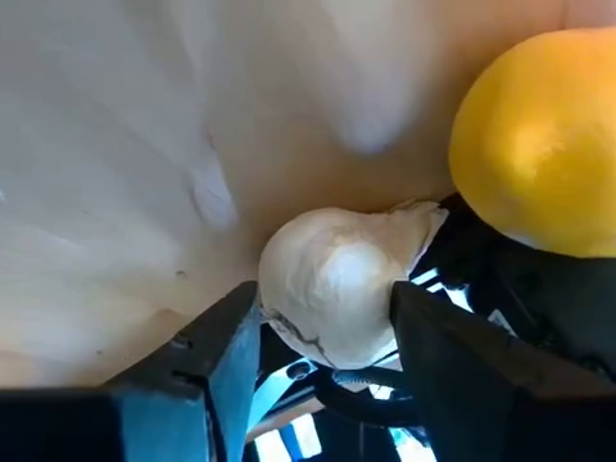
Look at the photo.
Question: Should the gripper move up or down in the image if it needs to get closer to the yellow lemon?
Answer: Up.

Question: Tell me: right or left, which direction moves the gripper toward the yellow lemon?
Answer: Right.

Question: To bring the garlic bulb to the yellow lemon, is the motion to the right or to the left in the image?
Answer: Right.

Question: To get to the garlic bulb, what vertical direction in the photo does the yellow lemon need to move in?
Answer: Down.

